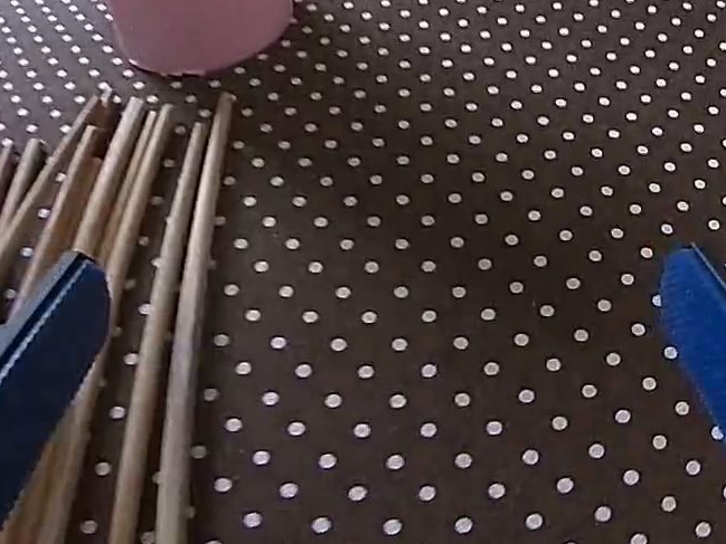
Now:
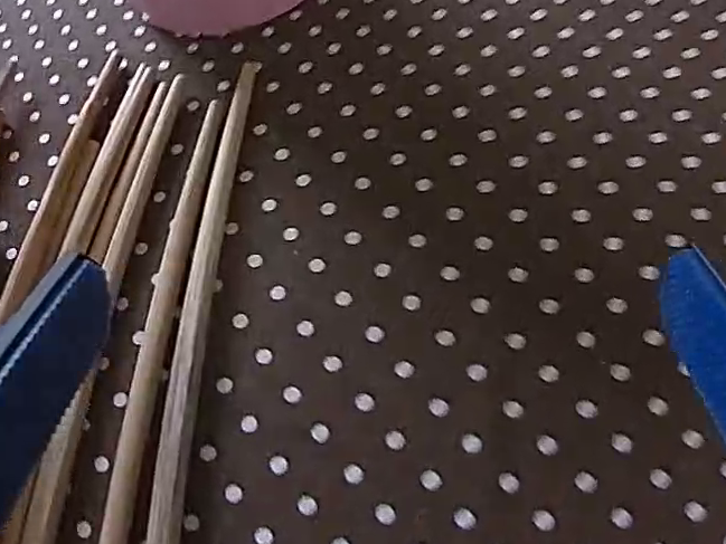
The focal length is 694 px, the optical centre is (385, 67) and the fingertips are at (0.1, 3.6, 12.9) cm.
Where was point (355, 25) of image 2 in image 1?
[313, 62]
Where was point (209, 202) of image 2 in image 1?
[199, 207]
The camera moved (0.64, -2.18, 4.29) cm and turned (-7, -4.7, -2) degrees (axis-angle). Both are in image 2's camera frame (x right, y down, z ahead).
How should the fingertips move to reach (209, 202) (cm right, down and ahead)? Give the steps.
Match in image 1: (199, 207)
Lens distortion: small
With the camera's turn undone = (199, 207) rotated by (7, 4.7, 2) degrees = (258, 113)
Parallax in y = 113 - 202 = -89 px
Pixels from centre = 113 - 67 = 46 px
Depth = (focal length · move down - pixels from centre · move ahead) / parallax = (694 · (-2.18) - 46 · 4.29) / (-89) = (-1512.92 - 197.34) / (-89) = -1710.26 / (-89) = 19.2 cm
Right of the camera ≈ -5.1 cm
Down from the camera ≈ 3.9 cm
Offset = (right, down, depth) - fingertips = (-5.1, 3.9, 19.2) - (0.1, 3.6, 12.9) = (-5.2, 0.3, 6.3) cm
Between the fingers? no
